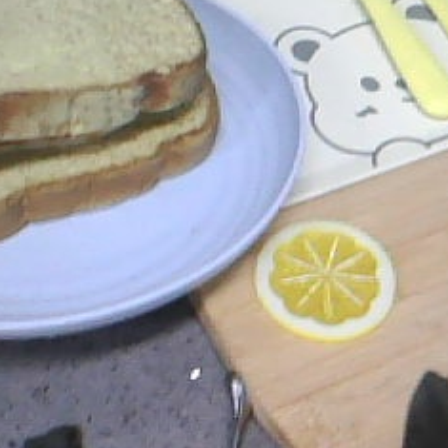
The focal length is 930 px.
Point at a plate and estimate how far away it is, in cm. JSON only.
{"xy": [82, 271], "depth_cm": 36.8}
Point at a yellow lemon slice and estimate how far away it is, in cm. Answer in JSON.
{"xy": [325, 275], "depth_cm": 37.5}
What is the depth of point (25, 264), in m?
0.37
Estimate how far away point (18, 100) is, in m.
0.34
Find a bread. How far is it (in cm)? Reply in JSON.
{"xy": [31, 52], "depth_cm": 36.1}
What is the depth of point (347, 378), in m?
0.35
